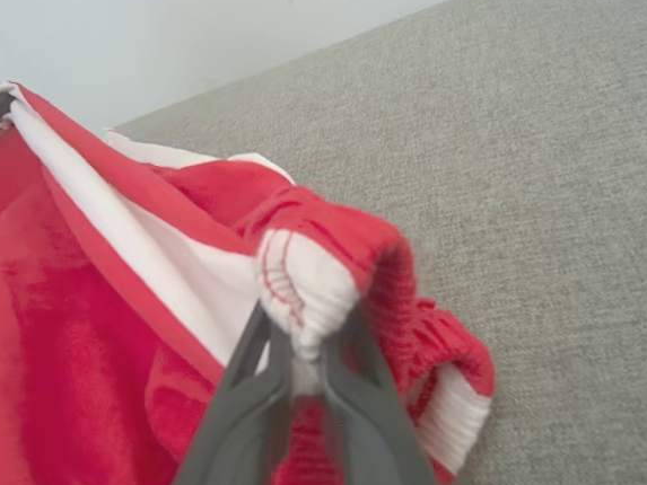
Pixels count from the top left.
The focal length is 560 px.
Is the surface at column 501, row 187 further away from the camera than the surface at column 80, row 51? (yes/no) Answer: no
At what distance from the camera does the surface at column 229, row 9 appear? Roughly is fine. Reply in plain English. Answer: Roughly 49 cm from the viewpoint.
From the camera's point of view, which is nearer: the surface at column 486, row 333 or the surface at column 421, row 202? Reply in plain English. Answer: It's the surface at column 486, row 333.
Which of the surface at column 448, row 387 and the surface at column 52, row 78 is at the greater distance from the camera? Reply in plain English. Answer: That's the surface at column 52, row 78.
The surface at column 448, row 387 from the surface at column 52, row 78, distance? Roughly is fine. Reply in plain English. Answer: 57 cm
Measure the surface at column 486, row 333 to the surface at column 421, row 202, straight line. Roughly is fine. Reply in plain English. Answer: The distance is about 6 cm.
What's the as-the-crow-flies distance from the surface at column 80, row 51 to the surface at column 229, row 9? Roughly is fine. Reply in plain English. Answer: Estimated: 16 cm.
